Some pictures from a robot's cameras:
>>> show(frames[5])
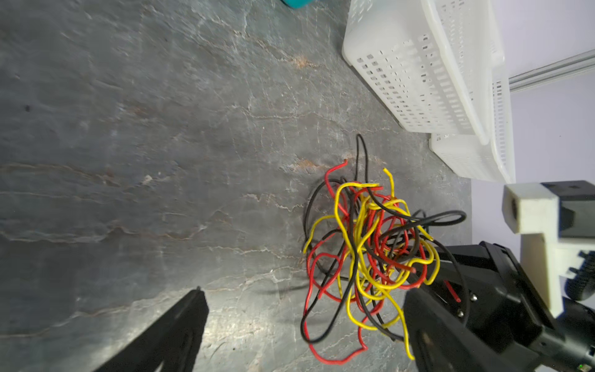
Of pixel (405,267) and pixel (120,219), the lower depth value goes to pixel (120,219).
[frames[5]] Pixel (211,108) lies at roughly 15.6 centimetres from the camera.
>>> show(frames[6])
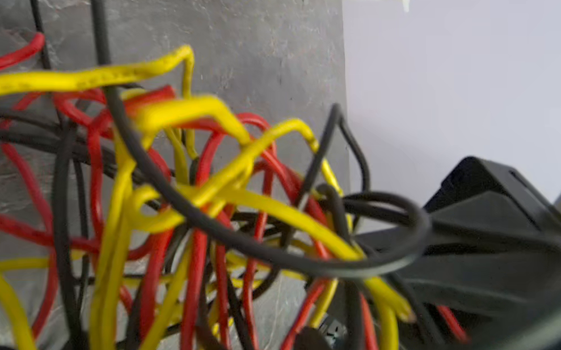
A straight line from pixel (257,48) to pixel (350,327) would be 27.1 centimetres long.
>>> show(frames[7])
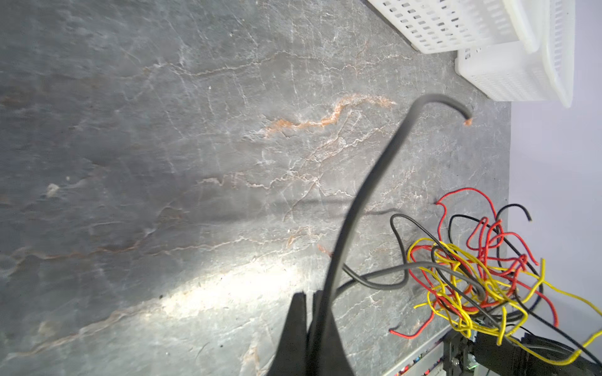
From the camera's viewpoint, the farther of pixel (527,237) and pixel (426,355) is pixel (527,237).
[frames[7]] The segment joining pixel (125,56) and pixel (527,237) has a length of 80.3 centimetres.
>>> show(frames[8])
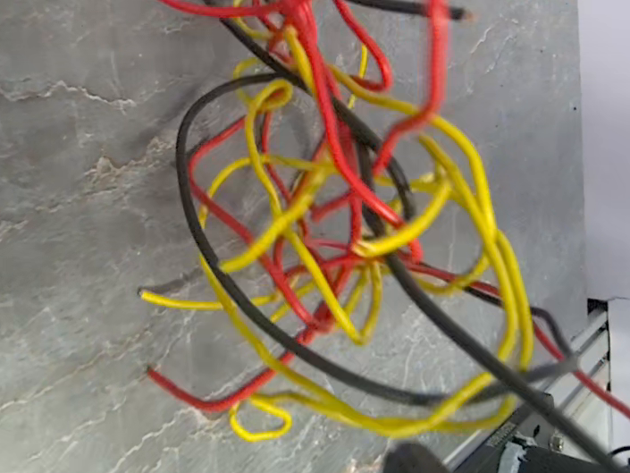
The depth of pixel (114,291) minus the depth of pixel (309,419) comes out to -9.9 centimetres.
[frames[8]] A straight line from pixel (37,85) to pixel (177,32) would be 6.2 centimetres long.
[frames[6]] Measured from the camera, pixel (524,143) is 69.5 centimetres away.
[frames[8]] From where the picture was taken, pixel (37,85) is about 15.7 centimetres away.
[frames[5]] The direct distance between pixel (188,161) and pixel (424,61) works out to 22.7 centimetres.
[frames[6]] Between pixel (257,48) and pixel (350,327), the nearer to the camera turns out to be pixel (350,327).
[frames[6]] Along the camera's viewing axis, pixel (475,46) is 70.6 centimetres out.
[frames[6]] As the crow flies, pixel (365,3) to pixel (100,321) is 77.5 centimetres.
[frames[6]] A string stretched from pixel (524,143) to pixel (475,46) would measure 16.0 centimetres.
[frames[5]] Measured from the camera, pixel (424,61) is 20.3 centimetres away.
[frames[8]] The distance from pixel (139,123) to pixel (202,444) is 11.2 centimetres.
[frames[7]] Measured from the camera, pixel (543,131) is 51.1 centimetres away.
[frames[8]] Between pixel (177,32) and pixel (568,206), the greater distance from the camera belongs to pixel (568,206).
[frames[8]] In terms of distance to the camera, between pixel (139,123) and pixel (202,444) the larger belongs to pixel (202,444).
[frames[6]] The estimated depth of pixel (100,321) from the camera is 7.0 centimetres.
